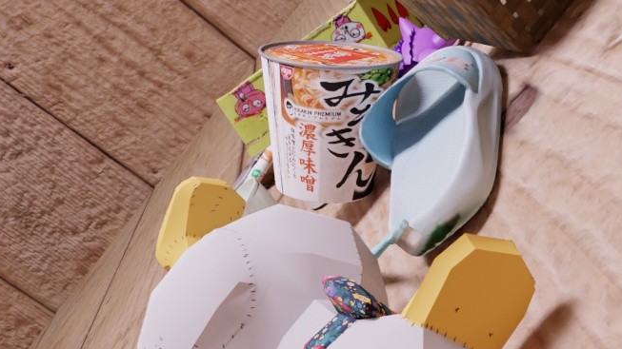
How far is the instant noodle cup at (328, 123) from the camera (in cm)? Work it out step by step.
Endpoints: (329, 40), (329, 204)
Actual size ≈ 14.2 cm
Apparent size = 204 − 40 = 164 px
Focal length ≈ 870 px
Distance from the camera = focal length × actual size ÷ apparent size = 870 × 14.2 ÷ 164 = 75.3 cm
